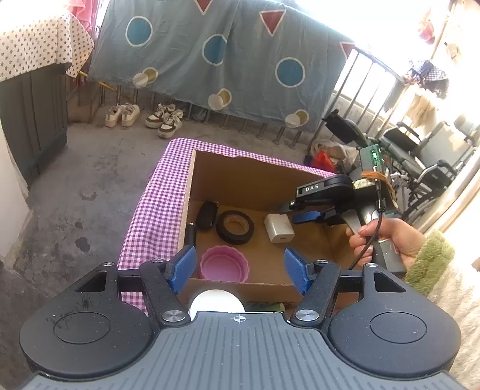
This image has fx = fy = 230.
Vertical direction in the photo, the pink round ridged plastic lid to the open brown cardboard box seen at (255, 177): up.
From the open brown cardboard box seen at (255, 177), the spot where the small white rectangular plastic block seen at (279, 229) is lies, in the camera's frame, 4.1 cm right, 8.7 cm down and 0.0 cm forward.
